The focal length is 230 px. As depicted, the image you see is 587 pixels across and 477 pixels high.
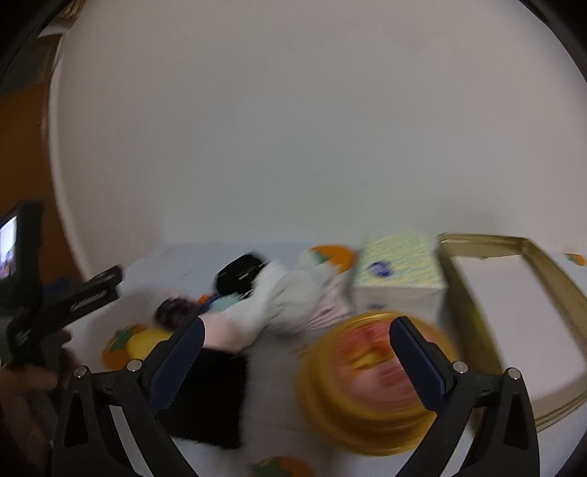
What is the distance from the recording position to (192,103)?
0.30 m

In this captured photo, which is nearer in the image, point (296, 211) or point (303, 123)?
point (303, 123)

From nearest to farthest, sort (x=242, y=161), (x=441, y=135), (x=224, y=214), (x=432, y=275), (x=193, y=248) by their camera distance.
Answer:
(x=432, y=275), (x=441, y=135), (x=242, y=161), (x=224, y=214), (x=193, y=248)

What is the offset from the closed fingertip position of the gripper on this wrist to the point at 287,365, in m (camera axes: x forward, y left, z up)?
(0.047, 0.008, -0.061)

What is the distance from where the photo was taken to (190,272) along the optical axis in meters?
0.36

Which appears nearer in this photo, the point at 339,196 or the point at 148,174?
the point at 339,196

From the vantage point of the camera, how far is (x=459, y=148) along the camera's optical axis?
0.22 meters

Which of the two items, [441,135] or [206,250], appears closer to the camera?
[441,135]

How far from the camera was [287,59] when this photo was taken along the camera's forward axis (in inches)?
8.94

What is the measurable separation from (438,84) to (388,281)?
261mm

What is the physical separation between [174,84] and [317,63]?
0.860ft

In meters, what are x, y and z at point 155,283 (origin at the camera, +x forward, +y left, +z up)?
(0.344, 0.248, -0.057)

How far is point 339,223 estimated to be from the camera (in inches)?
12.90

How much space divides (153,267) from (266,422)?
40.3cm

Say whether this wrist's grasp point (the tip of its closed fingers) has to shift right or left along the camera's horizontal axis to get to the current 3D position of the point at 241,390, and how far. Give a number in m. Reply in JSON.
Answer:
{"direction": "left", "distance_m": 0.045}

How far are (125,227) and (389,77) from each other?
69.7 cm

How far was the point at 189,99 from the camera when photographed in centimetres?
29.4

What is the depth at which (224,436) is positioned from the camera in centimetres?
11.5

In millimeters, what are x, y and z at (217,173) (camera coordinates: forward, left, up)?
(351, 132, 132)

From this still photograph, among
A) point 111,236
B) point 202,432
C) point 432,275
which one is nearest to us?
point 202,432

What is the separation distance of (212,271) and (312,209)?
0.627ft

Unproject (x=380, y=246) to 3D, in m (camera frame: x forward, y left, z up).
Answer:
(0.225, -0.090, 0.005)

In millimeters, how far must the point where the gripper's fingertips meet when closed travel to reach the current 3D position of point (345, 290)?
138

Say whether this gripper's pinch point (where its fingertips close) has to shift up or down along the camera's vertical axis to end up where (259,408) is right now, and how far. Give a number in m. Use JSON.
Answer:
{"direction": "down", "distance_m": 0.083}

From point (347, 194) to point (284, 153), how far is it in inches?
4.19

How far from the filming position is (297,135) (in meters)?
0.28

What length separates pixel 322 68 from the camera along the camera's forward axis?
0.22m
